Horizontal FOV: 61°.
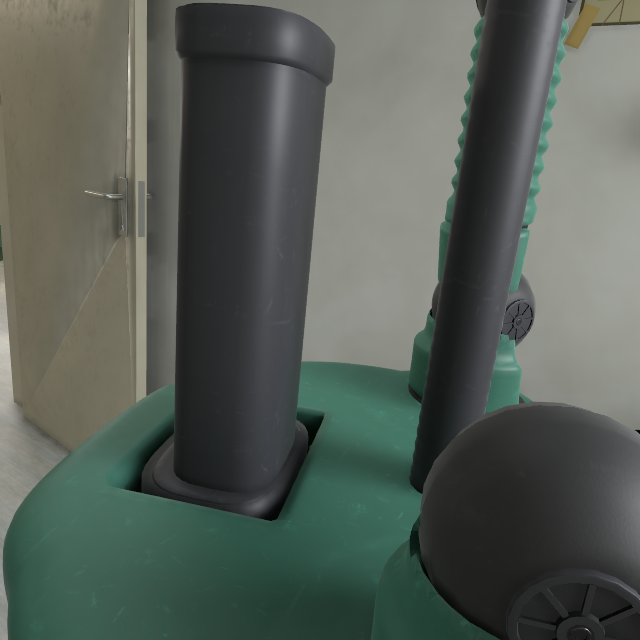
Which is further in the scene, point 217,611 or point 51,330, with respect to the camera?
point 51,330

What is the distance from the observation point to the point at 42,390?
229.9 cm

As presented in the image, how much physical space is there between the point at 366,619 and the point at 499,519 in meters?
0.160

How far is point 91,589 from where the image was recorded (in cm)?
31.5

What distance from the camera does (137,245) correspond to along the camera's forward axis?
169.8cm

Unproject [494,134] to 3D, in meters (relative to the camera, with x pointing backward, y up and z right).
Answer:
(-0.353, 0.120, 0.113)

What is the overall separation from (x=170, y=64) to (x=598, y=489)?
1.809 meters

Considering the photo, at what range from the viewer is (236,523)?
1.245 feet

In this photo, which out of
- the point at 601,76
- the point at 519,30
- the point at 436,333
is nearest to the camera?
the point at 519,30

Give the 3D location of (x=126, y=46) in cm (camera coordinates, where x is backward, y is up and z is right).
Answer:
(-155.6, 77.9, -55.1)

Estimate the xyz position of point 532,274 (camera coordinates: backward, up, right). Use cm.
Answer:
(-120.3, 10.0, 46.8)

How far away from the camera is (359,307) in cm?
147.0

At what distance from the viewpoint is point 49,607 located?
30.4cm

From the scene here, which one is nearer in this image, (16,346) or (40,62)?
(40,62)

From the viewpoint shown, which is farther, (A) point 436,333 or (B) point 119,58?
(B) point 119,58

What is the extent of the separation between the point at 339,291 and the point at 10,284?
168.3 centimetres

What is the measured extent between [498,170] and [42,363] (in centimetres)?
229.6

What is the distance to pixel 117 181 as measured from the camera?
1697 millimetres

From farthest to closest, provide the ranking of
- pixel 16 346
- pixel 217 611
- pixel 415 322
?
1. pixel 16 346
2. pixel 415 322
3. pixel 217 611

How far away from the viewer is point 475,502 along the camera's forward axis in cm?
20.1

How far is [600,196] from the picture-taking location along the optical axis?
110.1 cm

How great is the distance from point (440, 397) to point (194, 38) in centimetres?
29.4

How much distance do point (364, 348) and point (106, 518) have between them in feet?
3.757
